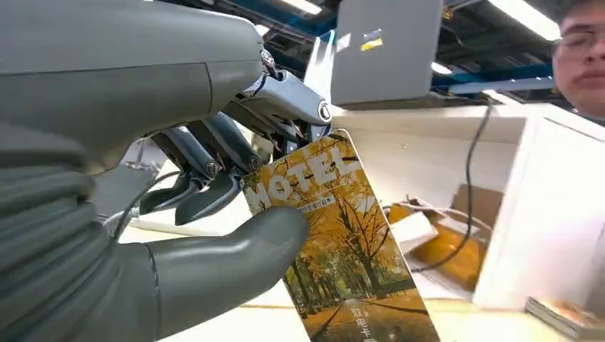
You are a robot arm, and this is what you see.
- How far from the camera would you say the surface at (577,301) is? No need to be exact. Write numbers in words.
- forty-one centimetres
